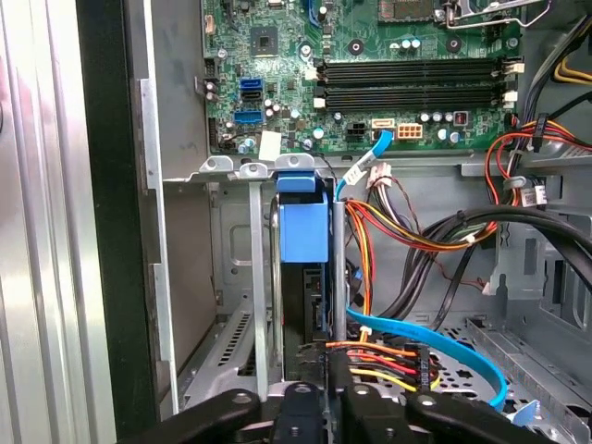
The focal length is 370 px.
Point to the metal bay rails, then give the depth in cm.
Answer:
(256,277), 17.1 cm

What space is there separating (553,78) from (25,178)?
17.49 inches

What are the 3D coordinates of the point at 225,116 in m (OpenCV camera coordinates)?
(-0.057, -0.090, 0.297)

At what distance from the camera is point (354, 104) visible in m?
0.285

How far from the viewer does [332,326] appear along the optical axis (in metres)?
0.181

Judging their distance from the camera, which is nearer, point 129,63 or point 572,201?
point 129,63

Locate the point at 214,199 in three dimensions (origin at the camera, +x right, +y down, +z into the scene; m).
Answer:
(-0.072, -0.024, 0.322)

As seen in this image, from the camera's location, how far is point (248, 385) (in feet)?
0.661

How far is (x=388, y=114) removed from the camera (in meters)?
0.290

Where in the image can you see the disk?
(302, 277)

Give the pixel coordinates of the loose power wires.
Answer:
[407,230]

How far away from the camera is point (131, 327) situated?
15.6 centimetres

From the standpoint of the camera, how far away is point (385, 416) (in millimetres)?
96

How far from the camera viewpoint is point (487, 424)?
9.6 cm

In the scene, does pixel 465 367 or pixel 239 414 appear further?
pixel 465 367

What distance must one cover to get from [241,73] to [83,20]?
6.37 inches

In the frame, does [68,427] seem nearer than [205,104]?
No

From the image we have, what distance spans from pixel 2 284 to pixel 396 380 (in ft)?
1.209

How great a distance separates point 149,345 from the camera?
0.516 ft

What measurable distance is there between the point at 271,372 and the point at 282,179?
9.5 cm
